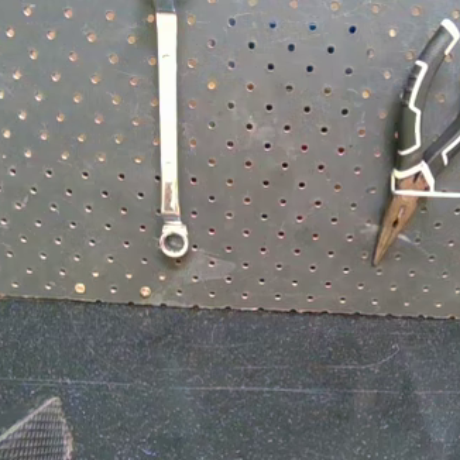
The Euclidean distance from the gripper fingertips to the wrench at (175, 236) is 27 cm.
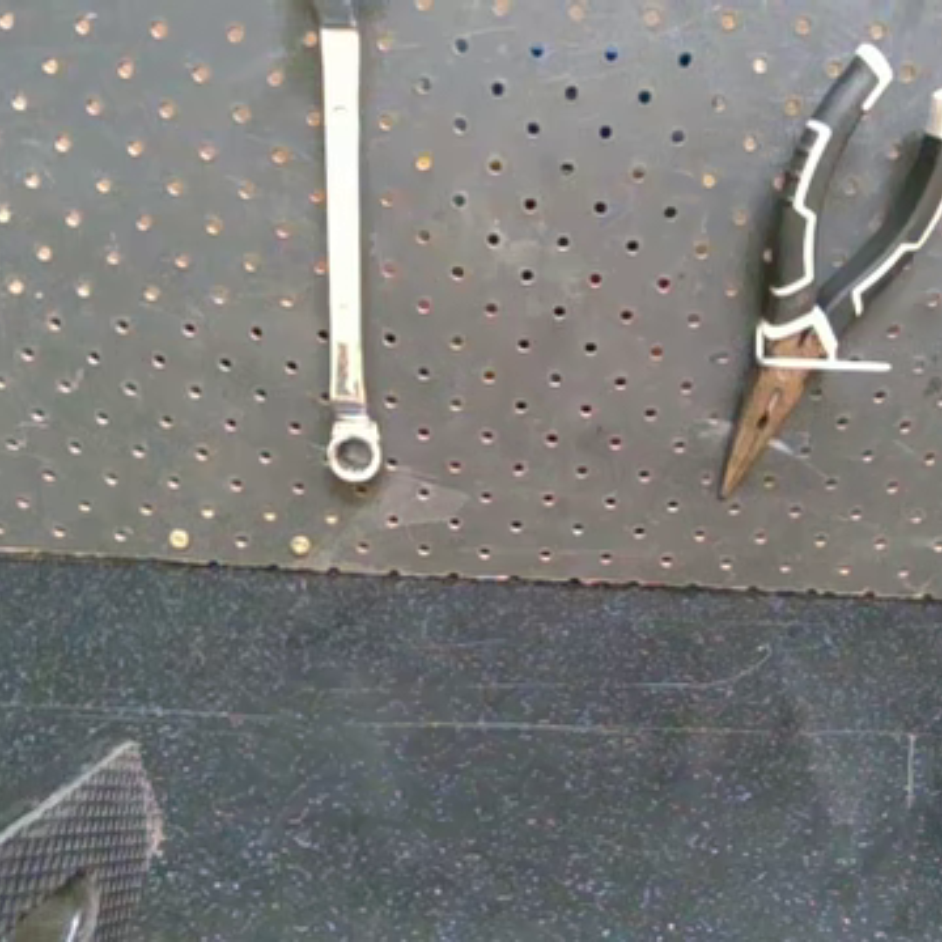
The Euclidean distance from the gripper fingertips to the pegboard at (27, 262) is 32 cm.
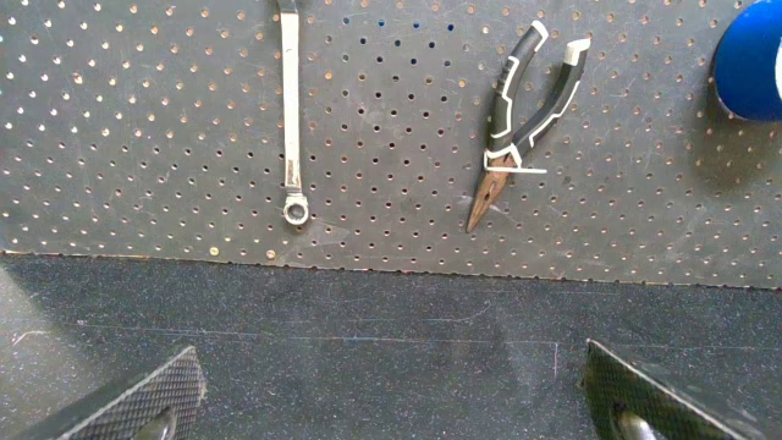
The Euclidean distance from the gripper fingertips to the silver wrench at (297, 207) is 27 cm.
